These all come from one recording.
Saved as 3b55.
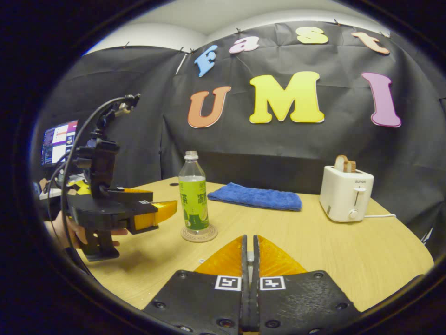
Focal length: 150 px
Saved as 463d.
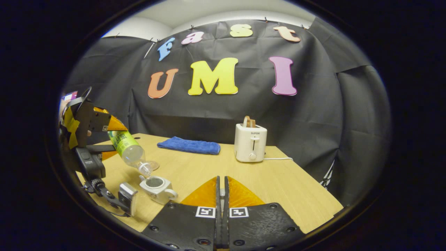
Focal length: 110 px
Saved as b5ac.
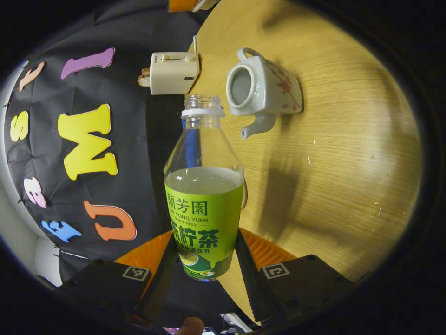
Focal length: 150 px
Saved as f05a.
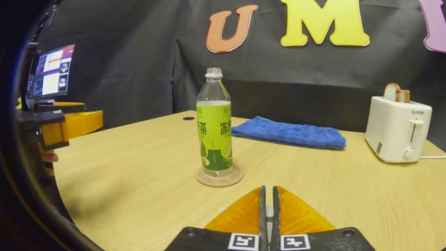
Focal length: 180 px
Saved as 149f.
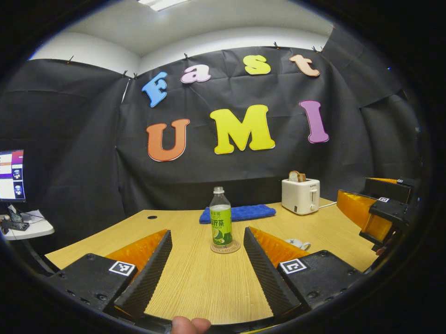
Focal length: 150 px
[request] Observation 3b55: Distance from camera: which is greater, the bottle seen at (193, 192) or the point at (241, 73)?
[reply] the point at (241, 73)
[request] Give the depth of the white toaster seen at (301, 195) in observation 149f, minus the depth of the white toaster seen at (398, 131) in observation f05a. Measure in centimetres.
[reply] 28.6 cm
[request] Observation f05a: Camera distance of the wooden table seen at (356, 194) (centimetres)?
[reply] 19.7 cm
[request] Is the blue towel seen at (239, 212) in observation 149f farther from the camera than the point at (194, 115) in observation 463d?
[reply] nope
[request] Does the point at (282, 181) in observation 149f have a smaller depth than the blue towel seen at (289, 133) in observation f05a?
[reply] nope
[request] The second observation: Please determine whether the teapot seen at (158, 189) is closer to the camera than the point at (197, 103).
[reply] yep
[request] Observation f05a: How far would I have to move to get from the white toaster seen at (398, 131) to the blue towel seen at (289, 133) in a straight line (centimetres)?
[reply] 31.6 cm
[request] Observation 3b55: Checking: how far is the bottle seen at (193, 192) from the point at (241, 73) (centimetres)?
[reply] 79.8 cm
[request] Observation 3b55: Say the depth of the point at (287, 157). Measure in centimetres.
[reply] 59.4 cm
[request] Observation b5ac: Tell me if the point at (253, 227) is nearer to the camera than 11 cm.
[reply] nope
